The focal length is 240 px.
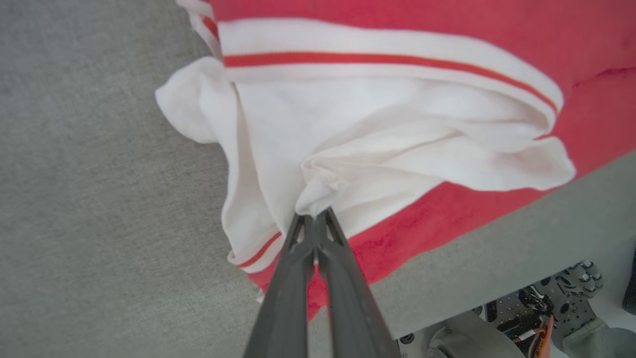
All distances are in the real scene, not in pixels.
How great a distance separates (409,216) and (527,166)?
67 millimetres

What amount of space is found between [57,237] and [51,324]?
0.054 m

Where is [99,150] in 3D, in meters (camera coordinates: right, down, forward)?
(-0.099, -0.007, 0.109)

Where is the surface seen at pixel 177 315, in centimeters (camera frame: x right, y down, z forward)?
(-7.4, 8.0, 12.7)

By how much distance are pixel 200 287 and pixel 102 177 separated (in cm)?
7.1

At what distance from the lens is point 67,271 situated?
0.380 ft

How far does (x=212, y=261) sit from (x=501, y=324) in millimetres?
682

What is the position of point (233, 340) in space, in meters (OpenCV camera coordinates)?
(-0.047, 0.099, 0.135)

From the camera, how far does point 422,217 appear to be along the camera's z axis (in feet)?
0.441

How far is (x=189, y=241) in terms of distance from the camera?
118mm

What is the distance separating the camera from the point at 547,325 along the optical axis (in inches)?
20.09

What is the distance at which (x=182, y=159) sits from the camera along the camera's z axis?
0.367ft

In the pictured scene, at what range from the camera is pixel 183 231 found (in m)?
0.117

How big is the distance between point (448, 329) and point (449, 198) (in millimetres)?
430

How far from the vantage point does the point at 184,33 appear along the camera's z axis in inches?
4.14

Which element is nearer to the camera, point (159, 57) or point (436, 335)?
point (159, 57)

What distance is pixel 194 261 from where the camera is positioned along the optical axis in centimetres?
12.1

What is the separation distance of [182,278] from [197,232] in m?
0.027

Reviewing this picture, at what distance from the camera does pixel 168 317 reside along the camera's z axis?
0.417 feet

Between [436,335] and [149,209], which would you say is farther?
[436,335]
